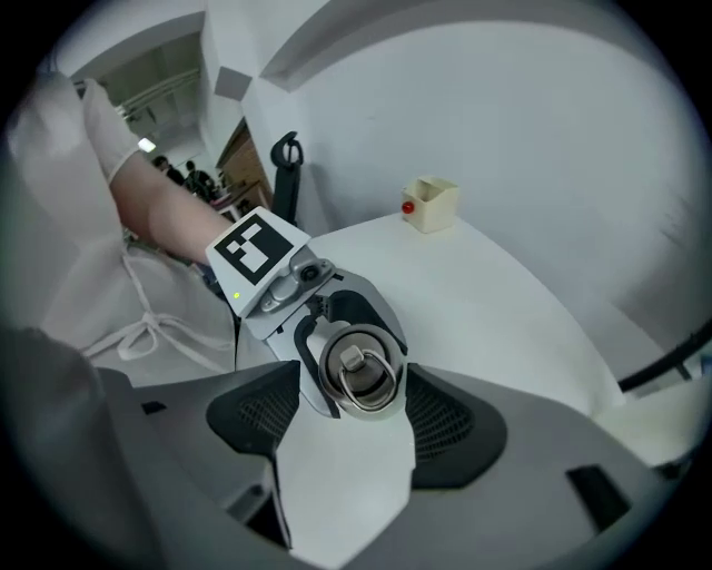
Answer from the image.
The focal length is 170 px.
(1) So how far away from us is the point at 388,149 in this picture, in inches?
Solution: The point at 388,149 sits about 22.7 inches away.
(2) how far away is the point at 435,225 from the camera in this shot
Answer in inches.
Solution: Roughly 15.2 inches from the viewpoint.
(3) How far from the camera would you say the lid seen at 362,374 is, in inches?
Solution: Depth: 3.7 inches.
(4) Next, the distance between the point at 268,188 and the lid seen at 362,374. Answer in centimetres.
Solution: It comes to 264.7 centimetres.
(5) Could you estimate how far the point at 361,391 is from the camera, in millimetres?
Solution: About 90 millimetres.
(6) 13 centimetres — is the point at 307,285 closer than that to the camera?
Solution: no
